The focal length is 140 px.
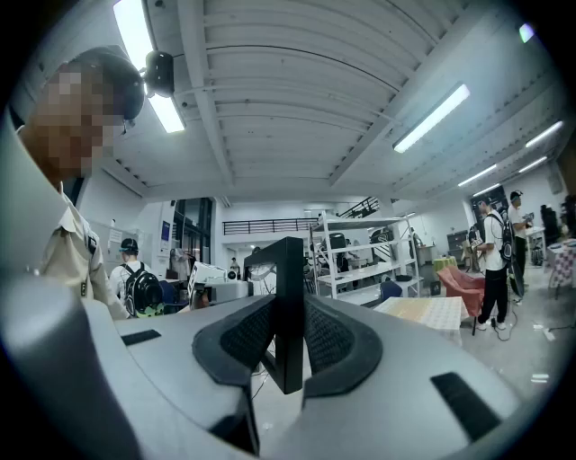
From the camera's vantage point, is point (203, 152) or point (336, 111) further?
point (203, 152)

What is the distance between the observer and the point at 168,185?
2096 millimetres

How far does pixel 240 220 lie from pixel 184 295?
16.645 feet

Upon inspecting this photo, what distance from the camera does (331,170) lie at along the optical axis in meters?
2.42

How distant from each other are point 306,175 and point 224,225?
6241mm

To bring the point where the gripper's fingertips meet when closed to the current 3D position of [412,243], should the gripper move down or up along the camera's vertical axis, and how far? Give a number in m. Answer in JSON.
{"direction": "down", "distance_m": 0.241}

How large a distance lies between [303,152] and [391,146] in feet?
4.92

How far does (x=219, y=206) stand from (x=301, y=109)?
23.414ft

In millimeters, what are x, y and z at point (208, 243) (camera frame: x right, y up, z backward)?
(-4078, -788, -6208)

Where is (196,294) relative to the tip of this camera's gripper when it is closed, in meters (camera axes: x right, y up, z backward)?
(-0.161, -0.067, -0.097)

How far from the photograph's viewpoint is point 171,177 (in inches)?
76.16

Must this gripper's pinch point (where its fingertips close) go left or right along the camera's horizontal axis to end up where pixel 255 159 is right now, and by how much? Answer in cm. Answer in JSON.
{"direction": "left", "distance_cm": 53.2}

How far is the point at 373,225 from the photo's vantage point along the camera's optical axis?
2444mm

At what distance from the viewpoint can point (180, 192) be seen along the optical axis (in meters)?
2.16

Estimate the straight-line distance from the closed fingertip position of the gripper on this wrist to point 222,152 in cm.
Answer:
191.0

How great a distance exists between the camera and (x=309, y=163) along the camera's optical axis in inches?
87.16

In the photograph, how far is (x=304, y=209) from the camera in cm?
817.5

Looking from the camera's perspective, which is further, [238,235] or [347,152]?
[238,235]

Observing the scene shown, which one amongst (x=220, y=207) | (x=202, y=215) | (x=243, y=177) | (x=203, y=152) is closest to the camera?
(x=203, y=152)

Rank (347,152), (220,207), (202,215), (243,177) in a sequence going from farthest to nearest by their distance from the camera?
(220,207) > (202,215) > (243,177) > (347,152)

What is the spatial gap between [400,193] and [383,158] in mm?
1848

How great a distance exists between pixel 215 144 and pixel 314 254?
2.16 m

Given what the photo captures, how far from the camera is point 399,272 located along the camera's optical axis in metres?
2.52

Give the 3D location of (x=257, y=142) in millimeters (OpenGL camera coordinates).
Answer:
(-429, 1167, -1635)

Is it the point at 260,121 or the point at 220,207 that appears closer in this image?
the point at 260,121

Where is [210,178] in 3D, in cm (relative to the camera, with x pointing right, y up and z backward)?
(-146.5, 92.5, -221.7)

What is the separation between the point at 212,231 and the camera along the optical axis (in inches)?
253.40
